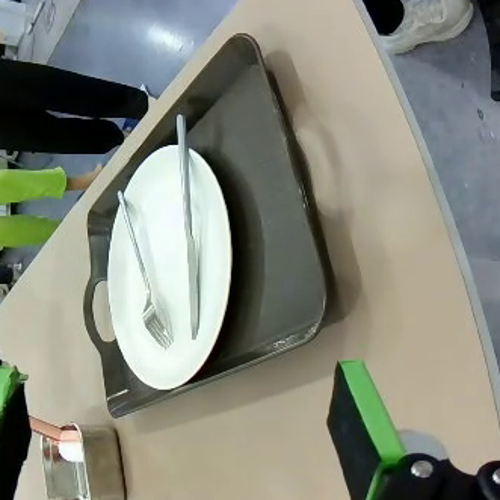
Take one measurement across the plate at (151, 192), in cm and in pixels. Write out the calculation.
Actual size ≈ 25.0 cm
Edge pixels: (160, 389), (178, 155)
Size in the image = √((178 - 160)² + (389 - 155)²) = 235 px
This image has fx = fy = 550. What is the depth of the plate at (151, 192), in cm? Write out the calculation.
Distance = focal length · actual size / size in the image = 550 · 25.0 / 235 = 58.5 cm
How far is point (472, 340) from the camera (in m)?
0.301
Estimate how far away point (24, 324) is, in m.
1.103
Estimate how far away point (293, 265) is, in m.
0.441
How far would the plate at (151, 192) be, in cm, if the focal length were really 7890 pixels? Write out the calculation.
Distance = focal length · actual size / size in the image = 7890 · 25.0 / 235 = 839.4 cm
